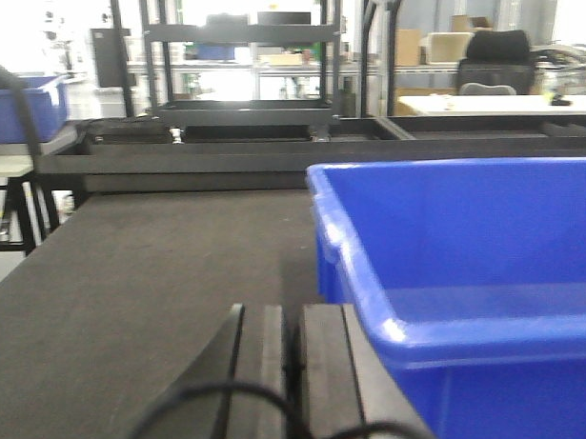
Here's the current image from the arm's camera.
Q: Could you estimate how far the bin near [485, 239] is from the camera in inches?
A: Approx. 23.7 inches.
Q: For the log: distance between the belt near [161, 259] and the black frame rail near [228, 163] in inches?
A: Approx. 12.5 inches.
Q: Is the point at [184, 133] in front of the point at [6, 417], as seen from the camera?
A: No.
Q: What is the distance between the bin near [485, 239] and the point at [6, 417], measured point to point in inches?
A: Approx. 21.7 inches.
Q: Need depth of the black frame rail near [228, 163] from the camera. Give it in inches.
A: Approx. 38.2 inches.
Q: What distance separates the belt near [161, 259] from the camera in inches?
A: Approx. 28.2 inches.
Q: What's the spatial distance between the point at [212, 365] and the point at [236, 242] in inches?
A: Approx. 27.0 inches.
